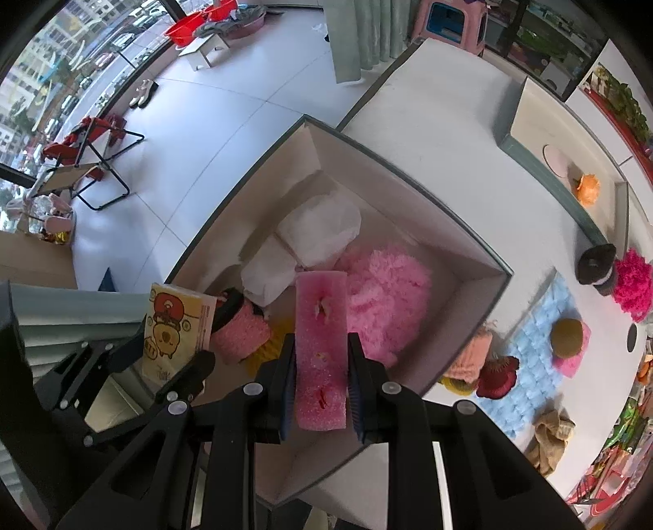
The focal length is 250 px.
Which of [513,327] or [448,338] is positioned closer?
[448,338]

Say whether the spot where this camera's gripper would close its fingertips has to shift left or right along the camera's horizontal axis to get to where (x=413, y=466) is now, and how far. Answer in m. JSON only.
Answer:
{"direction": "right", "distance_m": 0.020}

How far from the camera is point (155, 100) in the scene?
111.3 cm

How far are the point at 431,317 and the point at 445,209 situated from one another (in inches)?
4.79

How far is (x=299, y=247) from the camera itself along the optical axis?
0.213 metres

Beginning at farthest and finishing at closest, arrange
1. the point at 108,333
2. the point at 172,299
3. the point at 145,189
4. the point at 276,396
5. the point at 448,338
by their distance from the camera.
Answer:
the point at 145,189 → the point at 108,333 → the point at 448,338 → the point at 172,299 → the point at 276,396

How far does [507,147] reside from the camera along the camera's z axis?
22.7 cm

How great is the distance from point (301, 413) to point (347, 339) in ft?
0.127

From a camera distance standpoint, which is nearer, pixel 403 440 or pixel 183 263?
pixel 403 440

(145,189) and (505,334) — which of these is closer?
(505,334)

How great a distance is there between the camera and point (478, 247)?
0.151 metres

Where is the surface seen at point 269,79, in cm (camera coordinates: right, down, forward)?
(-25.8, -100.8, 95.6)

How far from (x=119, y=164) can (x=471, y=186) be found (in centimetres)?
180.8

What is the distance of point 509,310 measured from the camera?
22.3 centimetres

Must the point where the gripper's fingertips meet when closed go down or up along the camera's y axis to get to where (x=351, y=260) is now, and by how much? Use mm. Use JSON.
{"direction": "up", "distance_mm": 51}

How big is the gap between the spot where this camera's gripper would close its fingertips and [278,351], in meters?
0.121

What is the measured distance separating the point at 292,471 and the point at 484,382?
0.214 meters

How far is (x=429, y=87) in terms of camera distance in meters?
0.261

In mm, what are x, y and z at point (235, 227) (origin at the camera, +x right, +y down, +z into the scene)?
(-76, -45, 214)

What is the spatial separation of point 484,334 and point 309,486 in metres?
0.197

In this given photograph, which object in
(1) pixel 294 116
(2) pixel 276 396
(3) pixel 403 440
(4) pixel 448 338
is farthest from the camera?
(1) pixel 294 116

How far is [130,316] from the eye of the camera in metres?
0.670

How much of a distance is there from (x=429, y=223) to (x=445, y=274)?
0.074 meters

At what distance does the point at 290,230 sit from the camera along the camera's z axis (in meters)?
0.214

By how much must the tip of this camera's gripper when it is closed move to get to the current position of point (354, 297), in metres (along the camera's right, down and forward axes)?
(0.024, -0.023, 0.054)

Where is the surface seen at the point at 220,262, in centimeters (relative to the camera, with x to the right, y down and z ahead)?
(-9.8, -1.6, 23.4)

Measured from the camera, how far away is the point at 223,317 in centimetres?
22.0
